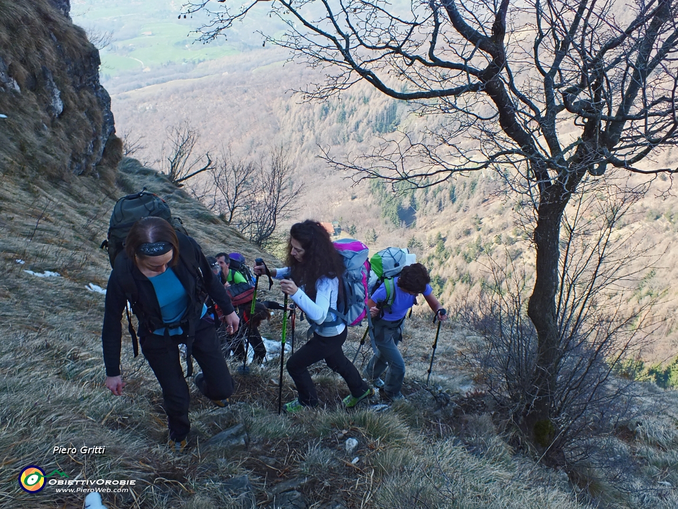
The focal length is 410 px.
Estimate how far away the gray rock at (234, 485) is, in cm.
251.6
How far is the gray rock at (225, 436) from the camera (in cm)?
305.1
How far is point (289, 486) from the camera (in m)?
2.652
